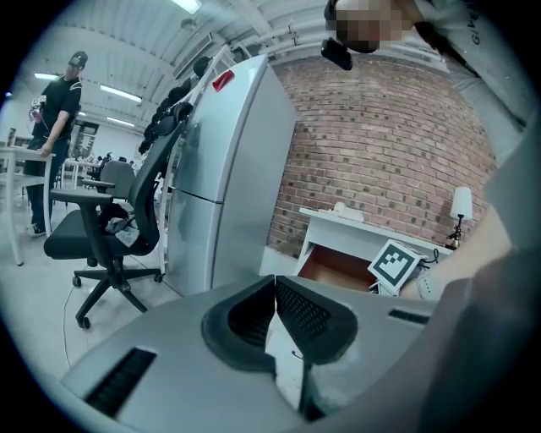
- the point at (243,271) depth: 31.9 inches
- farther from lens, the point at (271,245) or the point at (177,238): the point at (271,245)
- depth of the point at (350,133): 29.5 inches
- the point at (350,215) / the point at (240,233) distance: 23.0 inches
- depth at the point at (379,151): 25.9 inches
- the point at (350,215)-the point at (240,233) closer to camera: the point at (350,215)
